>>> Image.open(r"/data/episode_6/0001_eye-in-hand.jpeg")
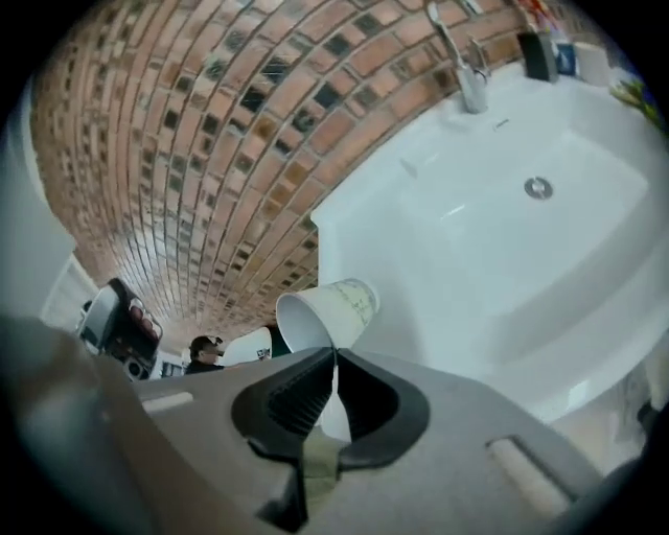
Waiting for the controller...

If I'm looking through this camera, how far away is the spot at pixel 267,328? The camera is separated from the spot at pixel 267,328 by 1.209 metres.
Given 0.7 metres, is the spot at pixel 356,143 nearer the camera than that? yes
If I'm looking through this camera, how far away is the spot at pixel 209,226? The range from the camera to the spot at pixel 209,226 is 0.451 metres.
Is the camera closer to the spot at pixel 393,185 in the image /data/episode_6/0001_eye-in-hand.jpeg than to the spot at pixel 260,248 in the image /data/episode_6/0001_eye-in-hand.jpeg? yes
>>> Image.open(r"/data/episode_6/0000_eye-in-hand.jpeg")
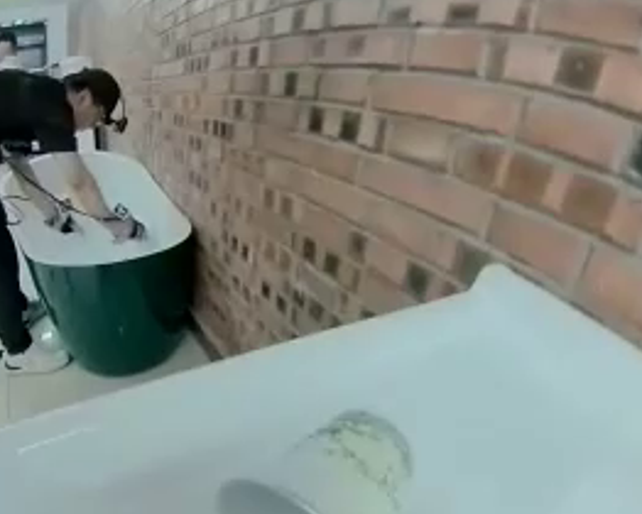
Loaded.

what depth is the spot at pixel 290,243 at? The picture puts the spot at pixel 290,243 at a depth of 0.826 metres.
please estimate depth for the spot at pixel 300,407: Relative to the camera, the spot at pixel 300,407 sits at a depth of 0.250 metres.
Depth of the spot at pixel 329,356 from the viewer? The camera's distance to the spot at pixel 329,356 comes out to 0.285 metres.
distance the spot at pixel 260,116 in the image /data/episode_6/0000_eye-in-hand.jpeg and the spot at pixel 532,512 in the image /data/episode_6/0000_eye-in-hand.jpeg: The distance of the spot at pixel 260,116 in the image /data/episode_6/0000_eye-in-hand.jpeg from the spot at pixel 532,512 in the image /data/episode_6/0000_eye-in-hand.jpeg is about 0.867 metres.
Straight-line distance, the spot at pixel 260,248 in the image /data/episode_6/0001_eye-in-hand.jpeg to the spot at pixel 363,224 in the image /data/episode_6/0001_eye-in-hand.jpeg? The distance separating the spot at pixel 260,248 in the image /data/episode_6/0001_eye-in-hand.jpeg and the spot at pixel 363,224 in the image /data/episode_6/0001_eye-in-hand.jpeg is roughly 0.413 metres.
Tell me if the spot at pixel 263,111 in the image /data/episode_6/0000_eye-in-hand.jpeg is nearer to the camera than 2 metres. yes
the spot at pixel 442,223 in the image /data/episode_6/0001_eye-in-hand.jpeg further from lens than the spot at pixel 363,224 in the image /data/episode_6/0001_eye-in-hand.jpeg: no
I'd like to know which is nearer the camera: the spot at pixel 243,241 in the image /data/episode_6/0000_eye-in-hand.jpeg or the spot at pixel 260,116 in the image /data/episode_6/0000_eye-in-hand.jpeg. Measured from the camera, the closer of the spot at pixel 243,241 in the image /data/episode_6/0000_eye-in-hand.jpeg and the spot at pixel 260,116 in the image /data/episode_6/0000_eye-in-hand.jpeg is the spot at pixel 260,116 in the image /data/episode_6/0000_eye-in-hand.jpeg.
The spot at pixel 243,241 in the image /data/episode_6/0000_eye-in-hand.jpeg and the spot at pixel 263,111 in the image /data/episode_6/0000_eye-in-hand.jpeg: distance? Going straight from the spot at pixel 243,241 in the image /data/episode_6/0000_eye-in-hand.jpeg to the spot at pixel 263,111 in the image /data/episode_6/0000_eye-in-hand.jpeg covers 0.342 metres.
